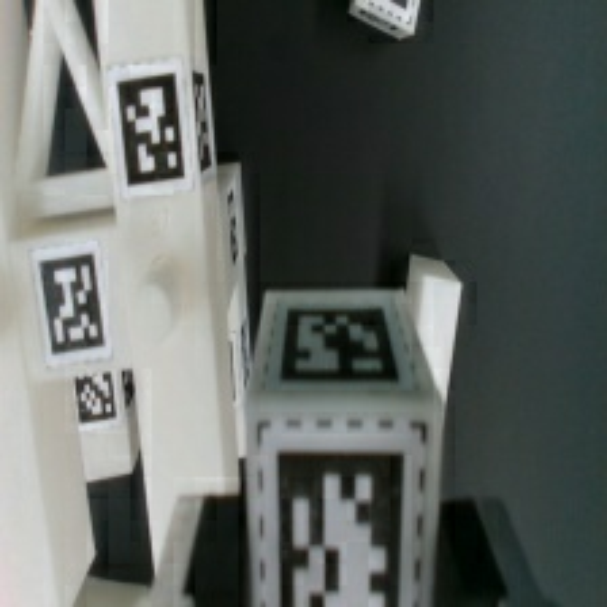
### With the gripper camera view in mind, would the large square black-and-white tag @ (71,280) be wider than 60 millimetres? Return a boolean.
false

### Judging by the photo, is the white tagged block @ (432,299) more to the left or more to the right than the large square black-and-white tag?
right

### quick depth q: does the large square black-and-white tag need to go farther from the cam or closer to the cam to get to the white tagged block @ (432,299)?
farther

